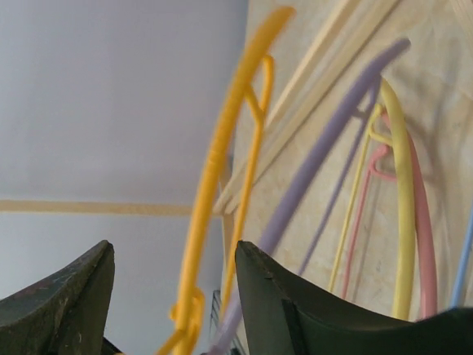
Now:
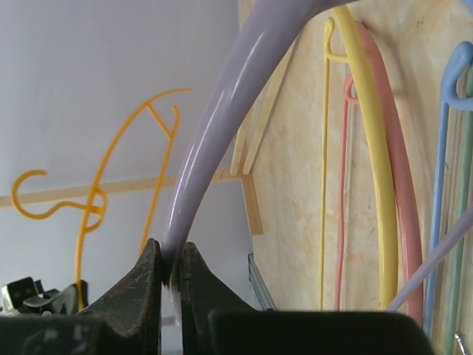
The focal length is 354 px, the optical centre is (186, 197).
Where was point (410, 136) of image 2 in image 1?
[434, 216]
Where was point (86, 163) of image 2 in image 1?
[69, 178]
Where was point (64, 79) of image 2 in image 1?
[63, 92]
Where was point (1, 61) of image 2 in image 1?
[0, 61]
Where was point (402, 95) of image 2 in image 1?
[430, 180]
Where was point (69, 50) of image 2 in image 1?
[74, 64]
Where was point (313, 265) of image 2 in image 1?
hidden
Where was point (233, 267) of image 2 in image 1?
hidden
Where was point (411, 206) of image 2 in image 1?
[433, 278]
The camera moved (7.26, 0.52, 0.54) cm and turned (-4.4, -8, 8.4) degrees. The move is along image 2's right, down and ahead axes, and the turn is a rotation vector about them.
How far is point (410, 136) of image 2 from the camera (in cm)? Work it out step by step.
In image 1: (434, 216)
Lens distortion: small
With the camera's turn undone = (434, 216) rotated by (4.4, 8, -8.4) degrees = (515, 145)
Parallax in x = 515 - 410 = 105 px
Pixels from centre = 515 - 186 = 329 px
Depth = (focal length × move right - pixels from centre × move ahead) / parallax = (354 × 7.26 - 329 × 0.54) / 105 = (2570.04 - 177.66) / 105 = 2392.38 / 105 = 22.8 cm
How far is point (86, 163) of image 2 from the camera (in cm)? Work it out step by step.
In image 1: (69, 178)
Lens distortion: small
With the camera's turn undone = (69, 178) rotated by (4.4, 8, -8.4) degrees = (118, 165)
Parallax in x = 118 - 86 = 32 px
Pixels from centre = 118 - 186 = -68 px
Depth = (focal length × move right - pixels from centre × move ahead) / parallax = (354 × 7.26 - (-68) × 0.54) / 32 = (2570.04 - (-36.72)) / 32 = 2606.76 / 32 = 81.5 cm
